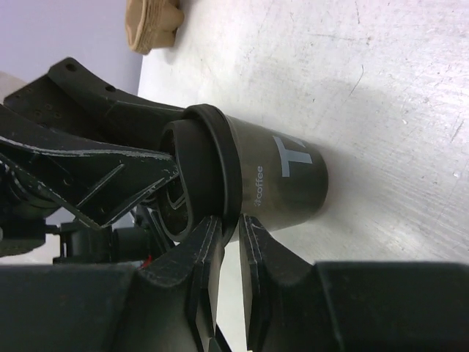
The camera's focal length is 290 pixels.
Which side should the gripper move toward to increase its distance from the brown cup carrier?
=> right
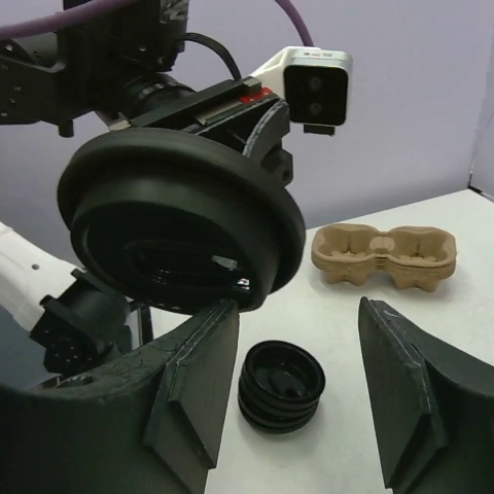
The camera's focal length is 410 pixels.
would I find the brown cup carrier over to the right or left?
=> right
